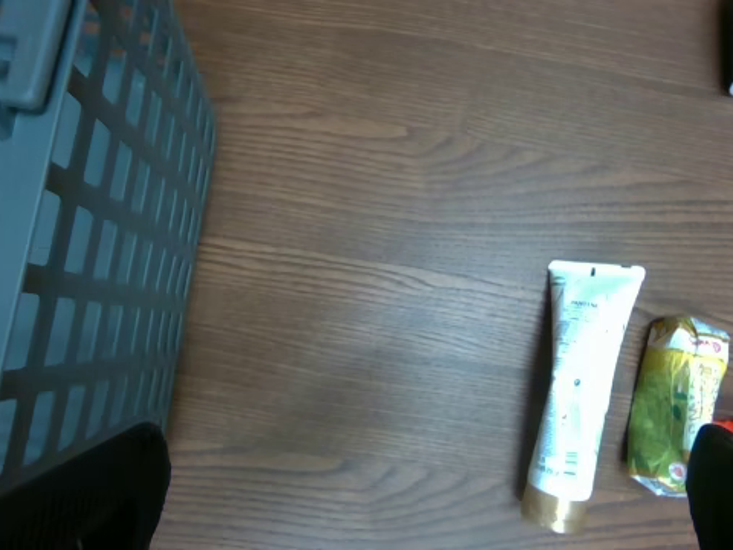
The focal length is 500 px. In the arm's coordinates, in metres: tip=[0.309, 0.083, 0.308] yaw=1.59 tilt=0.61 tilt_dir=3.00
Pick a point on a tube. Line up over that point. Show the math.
Tube: at (593, 287)
Going straight down, the gripper lands at: (376, 372)
Error right in the image ≈ 0.170 m
Error up in the image ≈ 0.069 m
Image right, in the arm's axes = (cos(yaw), sin(yaw)) = (cos(1.59), sin(1.59)) = (-0.019, 1.000)
Image up, in the arm's axes = (-sin(yaw), cos(yaw)) = (-1.000, -0.019)
Move = error right × image right + error up × image up = 0.170 × (-0.019, 1.000) + 0.069 × (-1.000, -0.019) = (-0.072, 0.169) m
New position = tip + move = (0.309, 0.083) + (-0.072, 0.169) = (0.237, 0.252) m
Distance to move = √((-0.072)² + 0.169²) = 0.184 m
Lined up already (within 0.02 m)? 0.184 ≥ 0.02, so no
